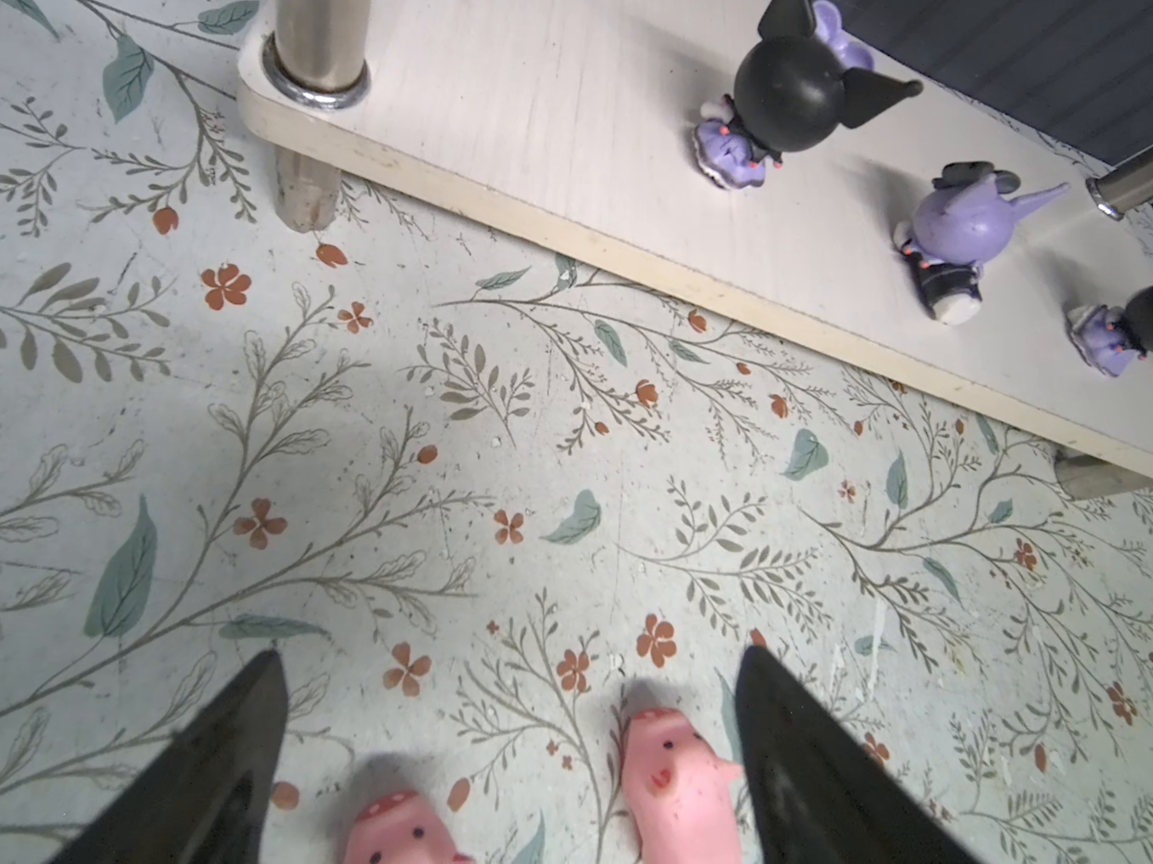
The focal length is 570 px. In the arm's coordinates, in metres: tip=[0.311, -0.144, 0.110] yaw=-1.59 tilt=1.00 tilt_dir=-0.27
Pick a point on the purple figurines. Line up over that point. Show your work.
Purple figurines: at (965, 223)
Spot straight below the gripper: (390, 683)
Offset right in the picture ≈ 0.194 m
Offset up in the picture ≈ 0.147 m
Picture right, in the arm's axes = (cos(yaw), sin(yaw)) = (cos(-1.59), sin(-1.59)) = (-0.019, -1.000)
Picture up, in the arm's axes = (-sin(yaw), cos(yaw)) = (1.000, -0.019)
Move = offset right * picture right + offset up * picture up = 0.194 * (-0.019, -1.000) + 0.147 * (1.000, -0.019) = (0.143, -0.197) m
Goal = tip + move = (0.311, -0.144) + (0.143, -0.197) = (0.454, -0.341) m
Distance to move = sqrt(0.143^2 + (-0.197)^2) = 0.243 m
Lined up before the move (within 0.02 m)? 0.243 >= 0.02, so no
